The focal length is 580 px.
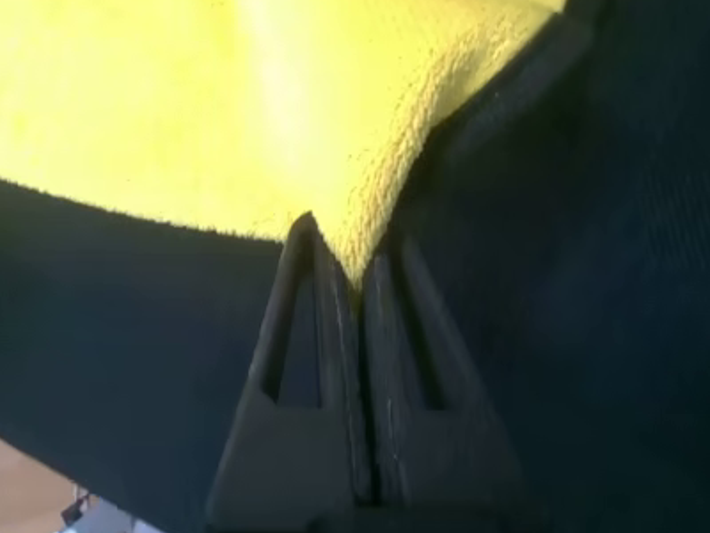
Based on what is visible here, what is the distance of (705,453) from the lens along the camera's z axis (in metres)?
0.178

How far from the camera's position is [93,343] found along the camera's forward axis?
8.82 inches

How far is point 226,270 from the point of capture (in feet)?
0.668

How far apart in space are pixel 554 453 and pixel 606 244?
0.067m

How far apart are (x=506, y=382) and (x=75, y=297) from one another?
6.49 inches

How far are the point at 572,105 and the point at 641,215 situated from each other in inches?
1.44

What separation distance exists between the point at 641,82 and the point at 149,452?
0.214m

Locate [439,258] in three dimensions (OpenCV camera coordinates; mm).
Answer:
(26, -3, 186)

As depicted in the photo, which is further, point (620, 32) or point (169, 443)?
point (169, 443)

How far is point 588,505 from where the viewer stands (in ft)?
0.617

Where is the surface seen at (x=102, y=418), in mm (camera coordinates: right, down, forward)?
(-105, 63, 230)

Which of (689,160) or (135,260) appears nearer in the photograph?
(689,160)

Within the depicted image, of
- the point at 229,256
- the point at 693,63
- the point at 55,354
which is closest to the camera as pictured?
the point at 693,63

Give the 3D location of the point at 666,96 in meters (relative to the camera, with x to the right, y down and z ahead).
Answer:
(0.084, -0.046, 0.163)

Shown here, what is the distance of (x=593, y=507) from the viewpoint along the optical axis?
0.188 meters

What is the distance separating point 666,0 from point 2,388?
0.281 meters

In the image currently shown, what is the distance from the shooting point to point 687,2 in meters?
0.158

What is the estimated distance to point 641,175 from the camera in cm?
16.8

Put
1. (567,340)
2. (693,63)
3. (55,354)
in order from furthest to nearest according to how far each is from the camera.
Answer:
1. (55,354)
2. (567,340)
3. (693,63)

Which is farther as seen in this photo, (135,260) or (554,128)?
(135,260)

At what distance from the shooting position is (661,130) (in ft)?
0.541

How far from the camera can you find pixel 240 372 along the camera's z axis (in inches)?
8.34

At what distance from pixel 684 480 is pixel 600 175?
9.3cm
